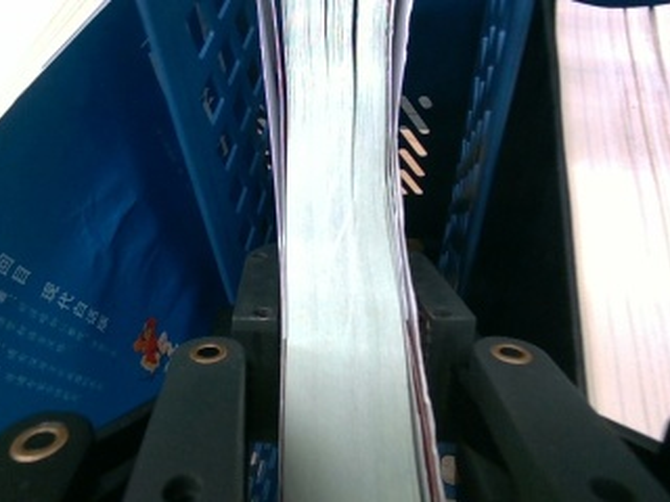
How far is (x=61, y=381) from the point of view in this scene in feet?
0.433

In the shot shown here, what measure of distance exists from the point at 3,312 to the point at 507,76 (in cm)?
13.3

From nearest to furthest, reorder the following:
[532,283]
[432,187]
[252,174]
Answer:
1. [532,283]
2. [252,174]
3. [432,187]

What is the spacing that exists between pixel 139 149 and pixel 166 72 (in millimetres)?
43

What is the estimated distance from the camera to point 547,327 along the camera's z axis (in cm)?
10.9

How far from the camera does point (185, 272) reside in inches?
7.62

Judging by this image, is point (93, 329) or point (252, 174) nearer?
point (93, 329)

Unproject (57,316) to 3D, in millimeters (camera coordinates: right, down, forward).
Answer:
(-82, 20, 127)

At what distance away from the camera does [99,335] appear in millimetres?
145

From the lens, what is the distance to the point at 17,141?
0.101m

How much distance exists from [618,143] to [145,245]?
0.486 ft

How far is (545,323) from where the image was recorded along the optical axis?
4.33 inches

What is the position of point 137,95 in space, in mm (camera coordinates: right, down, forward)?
(-62, -49, 137)

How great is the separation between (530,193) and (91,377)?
14.7cm

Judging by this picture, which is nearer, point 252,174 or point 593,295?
point 593,295

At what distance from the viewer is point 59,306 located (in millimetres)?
127

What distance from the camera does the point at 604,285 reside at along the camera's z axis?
3.92 inches
